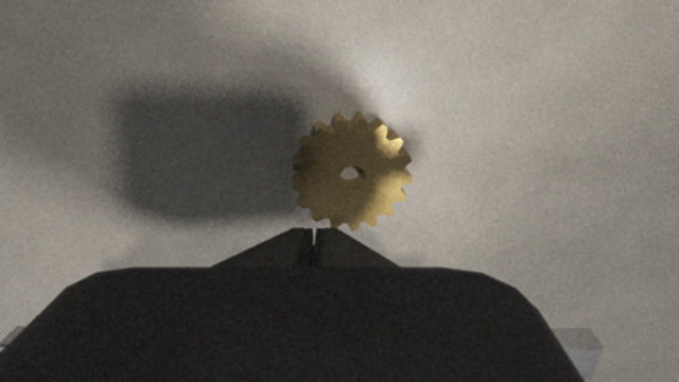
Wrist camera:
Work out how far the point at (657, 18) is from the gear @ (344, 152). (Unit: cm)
About 12.9 centimeters.
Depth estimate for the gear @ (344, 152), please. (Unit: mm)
About 146 millimeters.
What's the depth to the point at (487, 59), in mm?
About 147 millimeters.
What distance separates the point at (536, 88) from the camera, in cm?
About 15.3 centimeters.
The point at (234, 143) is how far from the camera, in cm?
About 15.2 centimeters.
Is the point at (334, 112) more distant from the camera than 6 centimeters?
Yep.
